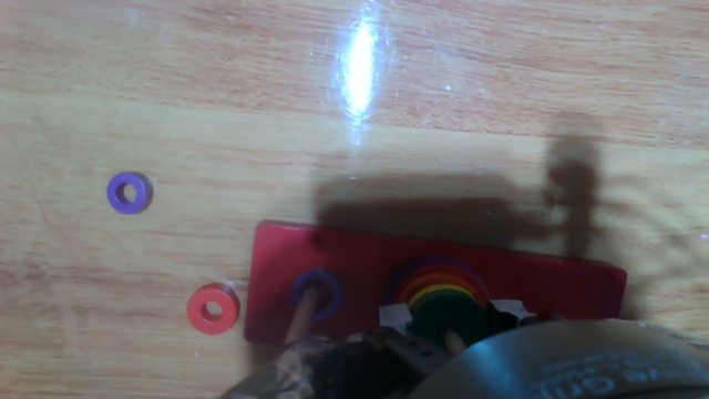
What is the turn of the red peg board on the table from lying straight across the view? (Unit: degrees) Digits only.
0
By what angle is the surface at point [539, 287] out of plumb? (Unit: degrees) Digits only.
88
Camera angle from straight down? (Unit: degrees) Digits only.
8
